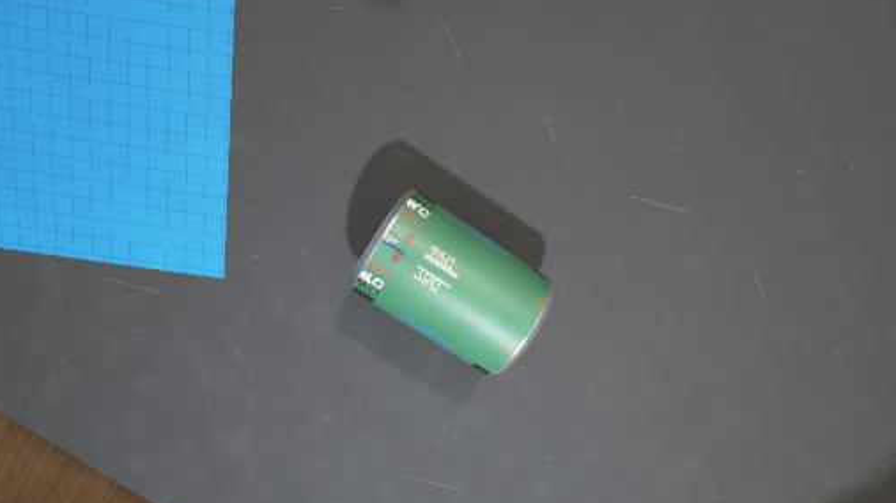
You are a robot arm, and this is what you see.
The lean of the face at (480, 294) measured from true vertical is 73°.
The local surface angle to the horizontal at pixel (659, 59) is 0°.
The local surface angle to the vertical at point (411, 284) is 80°.
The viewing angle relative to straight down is 9°.
